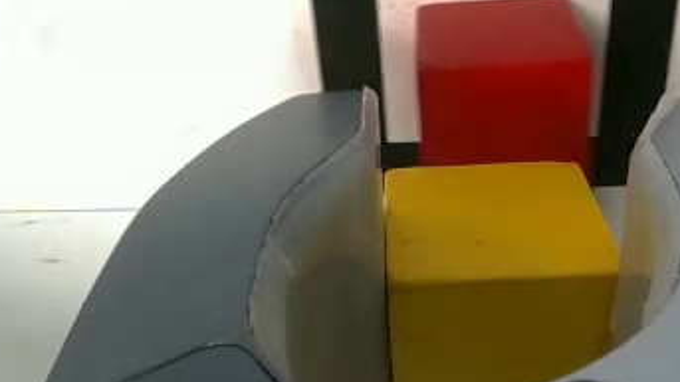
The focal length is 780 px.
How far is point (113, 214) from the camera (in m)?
0.25
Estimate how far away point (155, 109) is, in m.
0.23
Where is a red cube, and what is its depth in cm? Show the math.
Position in the image: (502, 64)
Edge pixels: (419, 87), (591, 87)
Size in pixels = 591 − 419 = 172 px
Actual size ≈ 3.9 cm
Depth = focal length × actual size ÷ size in pixels = 780 × 3.9 ÷ 172 = 17.7 cm
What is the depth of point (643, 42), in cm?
21.1
